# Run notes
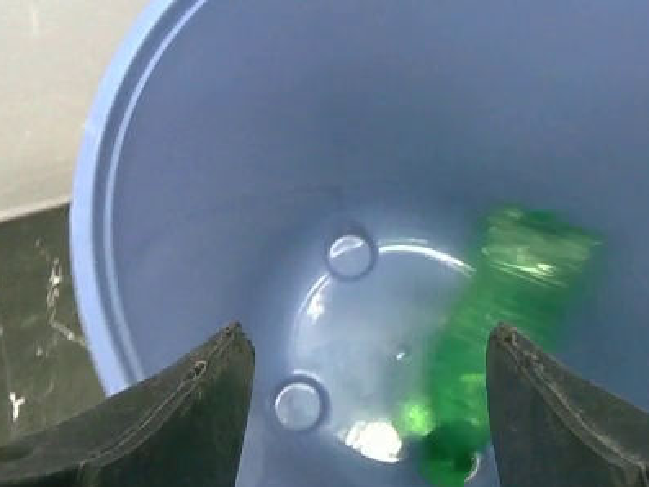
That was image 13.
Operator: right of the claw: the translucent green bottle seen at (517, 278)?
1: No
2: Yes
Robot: 2
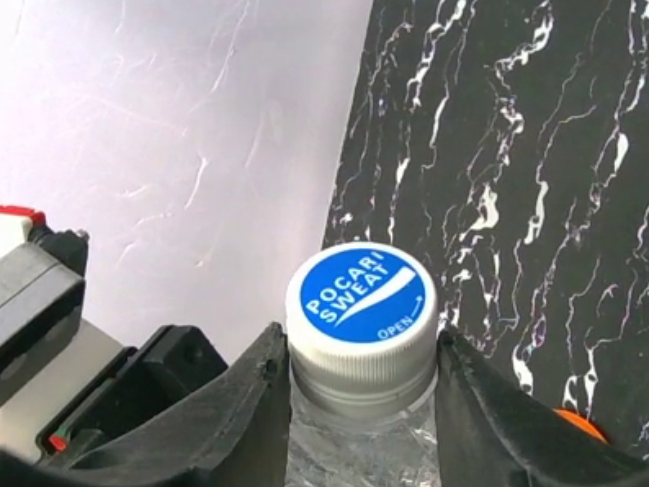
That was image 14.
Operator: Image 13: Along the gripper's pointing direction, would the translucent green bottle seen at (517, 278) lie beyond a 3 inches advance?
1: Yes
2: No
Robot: 1
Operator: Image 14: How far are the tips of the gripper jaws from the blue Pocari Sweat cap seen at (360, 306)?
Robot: 0.9 inches.
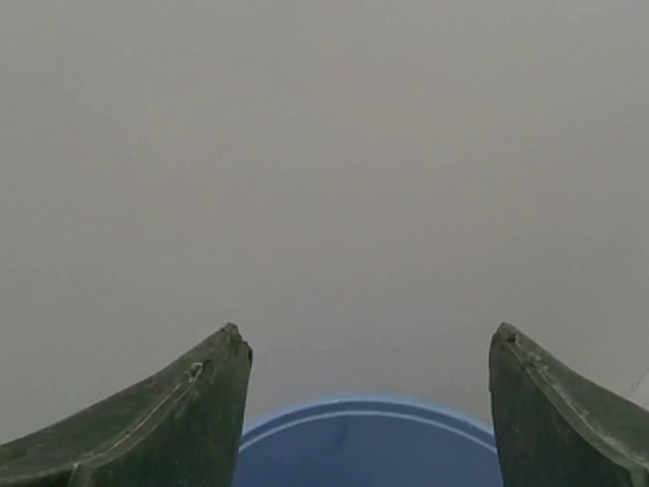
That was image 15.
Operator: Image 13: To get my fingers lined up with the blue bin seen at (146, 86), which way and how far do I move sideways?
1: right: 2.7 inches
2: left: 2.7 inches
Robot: 2
